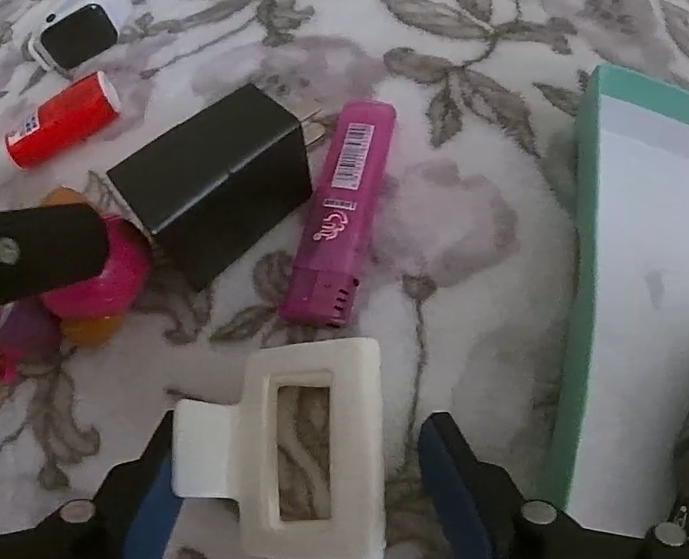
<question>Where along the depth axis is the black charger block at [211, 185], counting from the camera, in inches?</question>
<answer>4.6in</answer>
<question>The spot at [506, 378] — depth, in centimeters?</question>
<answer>12.8cm</answer>
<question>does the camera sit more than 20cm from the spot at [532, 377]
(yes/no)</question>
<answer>No</answer>
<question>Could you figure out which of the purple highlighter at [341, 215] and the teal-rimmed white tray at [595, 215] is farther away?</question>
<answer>The purple highlighter</answer>
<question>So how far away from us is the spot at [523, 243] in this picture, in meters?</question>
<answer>0.144m</answer>
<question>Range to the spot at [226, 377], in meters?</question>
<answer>0.135m</answer>
